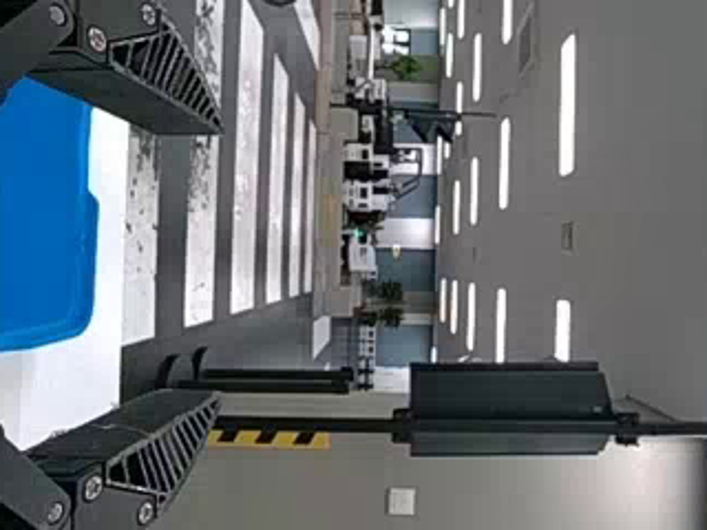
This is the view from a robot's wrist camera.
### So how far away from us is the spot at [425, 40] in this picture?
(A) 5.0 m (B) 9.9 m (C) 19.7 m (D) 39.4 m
B

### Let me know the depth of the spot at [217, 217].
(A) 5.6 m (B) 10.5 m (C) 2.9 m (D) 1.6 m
C

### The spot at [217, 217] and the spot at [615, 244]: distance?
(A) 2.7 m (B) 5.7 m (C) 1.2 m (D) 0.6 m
A

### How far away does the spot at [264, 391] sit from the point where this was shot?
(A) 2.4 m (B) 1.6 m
A

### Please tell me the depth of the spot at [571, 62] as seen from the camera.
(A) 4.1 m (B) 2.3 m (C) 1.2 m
A

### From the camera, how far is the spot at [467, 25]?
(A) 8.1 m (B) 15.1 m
A

